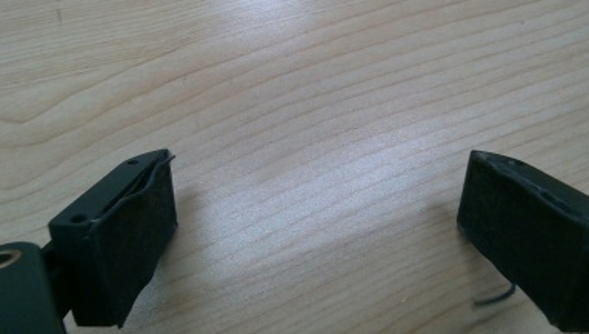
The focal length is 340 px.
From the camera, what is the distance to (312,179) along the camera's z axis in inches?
4.32

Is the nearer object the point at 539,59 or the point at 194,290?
the point at 194,290

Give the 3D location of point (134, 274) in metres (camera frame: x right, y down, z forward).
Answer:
(-0.034, 0.023, 0.070)

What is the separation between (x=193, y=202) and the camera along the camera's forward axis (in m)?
0.10

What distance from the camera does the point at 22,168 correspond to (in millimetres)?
108

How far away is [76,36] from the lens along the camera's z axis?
0.436ft

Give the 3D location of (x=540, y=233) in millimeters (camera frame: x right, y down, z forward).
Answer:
(49, 13, 68)

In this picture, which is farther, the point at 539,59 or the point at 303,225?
the point at 539,59

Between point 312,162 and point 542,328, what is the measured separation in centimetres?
7.6

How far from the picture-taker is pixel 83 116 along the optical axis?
0.12 m

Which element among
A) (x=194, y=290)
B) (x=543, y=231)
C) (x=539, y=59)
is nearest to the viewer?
(x=543, y=231)

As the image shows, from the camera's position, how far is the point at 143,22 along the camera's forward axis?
0.14 meters

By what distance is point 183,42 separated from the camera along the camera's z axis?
0.435ft

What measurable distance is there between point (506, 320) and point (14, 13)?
0.21m

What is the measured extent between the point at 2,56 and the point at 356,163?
14.5 centimetres

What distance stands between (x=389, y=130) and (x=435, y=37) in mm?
50

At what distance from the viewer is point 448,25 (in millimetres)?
139

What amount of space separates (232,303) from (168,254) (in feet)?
0.08

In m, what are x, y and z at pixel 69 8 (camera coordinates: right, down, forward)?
(-0.098, -0.069, 0.139)

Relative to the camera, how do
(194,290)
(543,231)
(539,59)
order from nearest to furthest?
(543,231), (194,290), (539,59)

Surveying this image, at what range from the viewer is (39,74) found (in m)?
0.12

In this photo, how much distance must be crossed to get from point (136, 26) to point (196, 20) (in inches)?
0.99

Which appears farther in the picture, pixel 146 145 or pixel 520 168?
pixel 146 145
